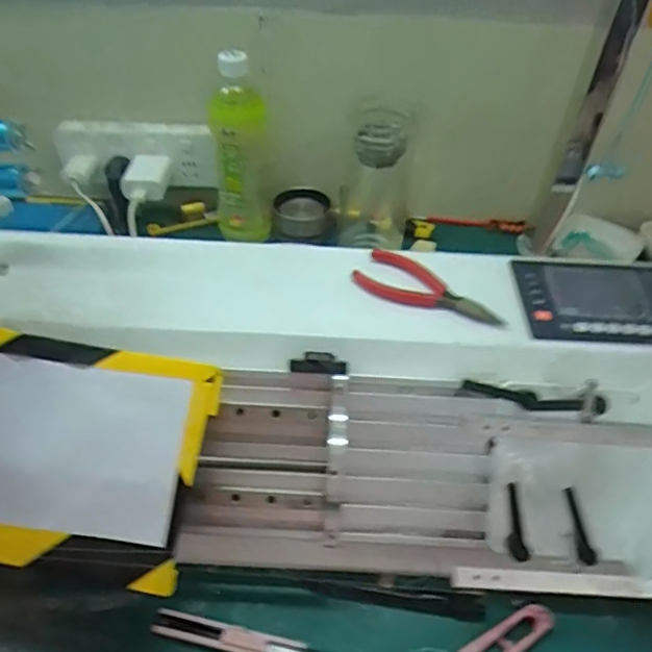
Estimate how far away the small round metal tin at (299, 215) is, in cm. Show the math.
Edges: (272, 216), (333, 217)
True span across the line of sight ≈ 7.6 cm
Span in the image = √((333 − 272)² + (217 − 216)²) = 61 px
Focal length ≈ 580 px
Depth = focal length × true span ÷ span in the image = 580 × 7.6 ÷ 61 = 72.3 cm
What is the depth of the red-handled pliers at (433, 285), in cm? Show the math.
Edges: (351, 273), (505, 324)
True span across the line of sight ≈ 13.0 cm
Span in the image = √((505 − 351)² + (324 − 273)²) = 162 px
Depth = focal length × true span ÷ span in the image = 580 × 13.0 ÷ 162 = 46.5 cm
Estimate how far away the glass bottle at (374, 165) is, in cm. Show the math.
Edges: (376, 99), (361, 248)
True span across the line of sight ≈ 17.2 cm
Span in the image = √((376 − 361)² + (248 − 99)²) = 150 px
Depth = focal length × true span ÷ span in the image = 580 × 17.2 ÷ 150 = 66.5 cm
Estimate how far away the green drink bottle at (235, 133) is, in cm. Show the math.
Edges: (235, 49), (241, 242)
True span across the line of sight ≈ 21.9 cm
Span in the image = √((241 − 235)² + (242 − 49)²) = 193 px
Depth = focal length × true span ÷ span in the image = 580 × 21.9 ÷ 193 = 65.8 cm
